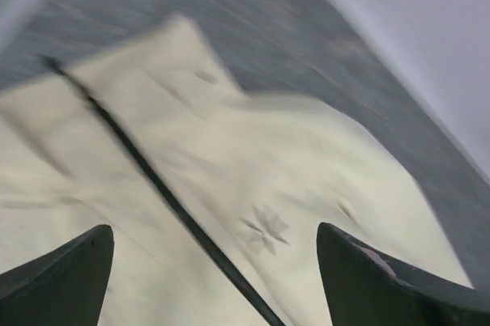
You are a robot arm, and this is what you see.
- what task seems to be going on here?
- probably handling or folding some fabric
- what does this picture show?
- a close, blurry view of cream-coloured fabric with a long dark strip across it, lying on a grey surface, with two dark gripper fingers at the bottom.
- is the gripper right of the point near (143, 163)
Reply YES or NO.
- YES
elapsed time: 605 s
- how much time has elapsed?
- 605 seconds have elapsed.
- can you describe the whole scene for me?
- a piece of wrinkled cream fabric lies on a grey surface, with a thin dark strip running diagonally across it and a small grey star-like mark to the right of the strip. two dark gripper fingers poke in from the bottom corners. the top right corner is a pale, plain area, and the whole image is quite blurry.
